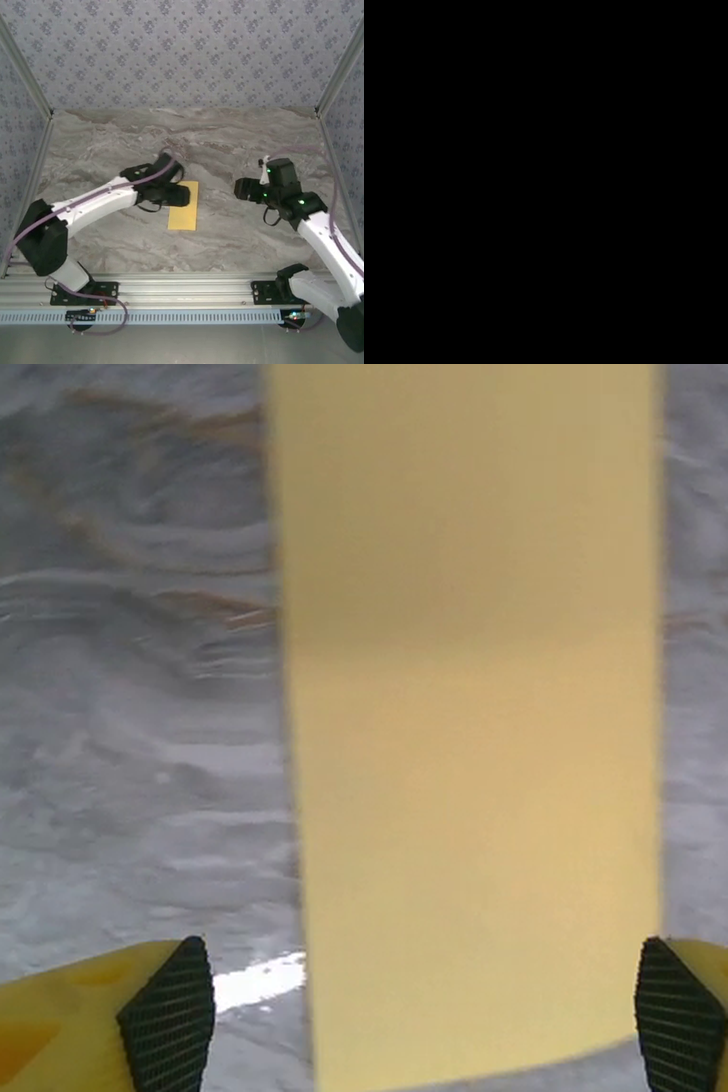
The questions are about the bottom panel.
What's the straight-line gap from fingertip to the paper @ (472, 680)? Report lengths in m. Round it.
0.10 m

